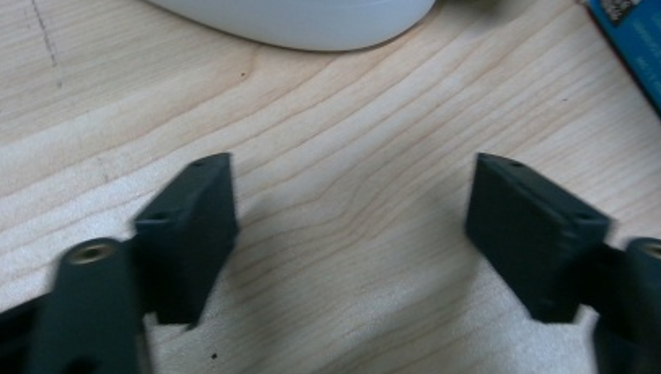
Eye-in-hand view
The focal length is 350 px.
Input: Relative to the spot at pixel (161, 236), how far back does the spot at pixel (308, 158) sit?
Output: approx. 5.1 cm
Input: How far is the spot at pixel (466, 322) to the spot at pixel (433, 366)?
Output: approx. 1.4 cm
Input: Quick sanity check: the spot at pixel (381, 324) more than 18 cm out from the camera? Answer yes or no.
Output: no
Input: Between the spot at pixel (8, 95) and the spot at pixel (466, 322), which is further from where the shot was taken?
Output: the spot at pixel (8, 95)
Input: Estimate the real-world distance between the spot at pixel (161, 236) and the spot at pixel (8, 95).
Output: approx. 11.1 cm
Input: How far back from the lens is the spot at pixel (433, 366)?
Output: approx. 8.9 cm
